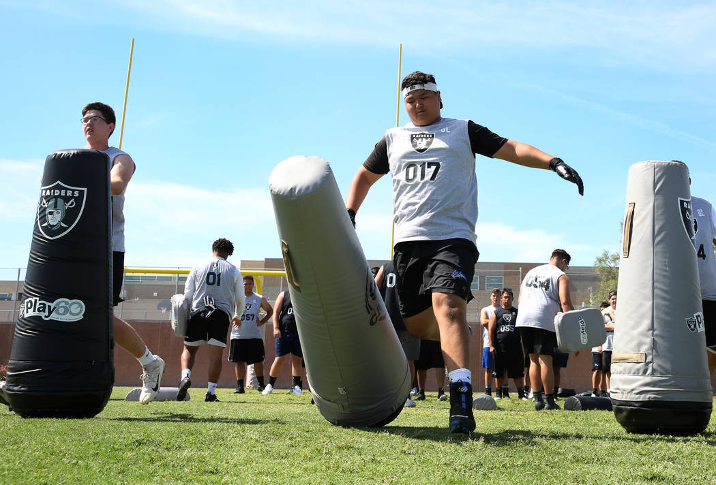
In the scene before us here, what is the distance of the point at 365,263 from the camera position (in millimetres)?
3266

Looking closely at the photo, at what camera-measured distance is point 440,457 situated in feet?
8.81

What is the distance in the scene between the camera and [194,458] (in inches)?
102

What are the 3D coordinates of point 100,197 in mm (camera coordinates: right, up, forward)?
(-1752, 309, 4457)

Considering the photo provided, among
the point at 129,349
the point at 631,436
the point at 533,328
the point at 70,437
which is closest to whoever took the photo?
the point at 70,437

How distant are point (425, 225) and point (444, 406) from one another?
406 cm

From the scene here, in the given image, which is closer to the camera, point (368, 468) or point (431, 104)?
point (368, 468)

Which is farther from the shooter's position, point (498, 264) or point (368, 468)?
point (498, 264)

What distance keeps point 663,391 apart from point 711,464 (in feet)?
3.21

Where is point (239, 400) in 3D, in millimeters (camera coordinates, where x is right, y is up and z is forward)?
(-1448, -1932, 8016)

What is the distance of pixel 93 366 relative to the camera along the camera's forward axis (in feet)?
13.9

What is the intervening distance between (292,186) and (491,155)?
168cm

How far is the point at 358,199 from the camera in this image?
456cm

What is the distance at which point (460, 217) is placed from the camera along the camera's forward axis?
3965 millimetres

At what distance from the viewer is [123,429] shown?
331 cm

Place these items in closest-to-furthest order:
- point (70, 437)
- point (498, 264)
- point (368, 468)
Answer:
point (368, 468)
point (70, 437)
point (498, 264)

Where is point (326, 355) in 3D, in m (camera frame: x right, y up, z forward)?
(-0.16, -0.58, 3.36)

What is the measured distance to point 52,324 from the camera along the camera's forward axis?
4.20 meters

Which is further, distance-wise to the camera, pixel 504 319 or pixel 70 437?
pixel 504 319

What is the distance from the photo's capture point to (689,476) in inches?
96.9

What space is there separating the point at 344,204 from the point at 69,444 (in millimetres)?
1602

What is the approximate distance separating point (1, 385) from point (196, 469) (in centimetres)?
270

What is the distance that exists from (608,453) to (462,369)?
3.05 ft
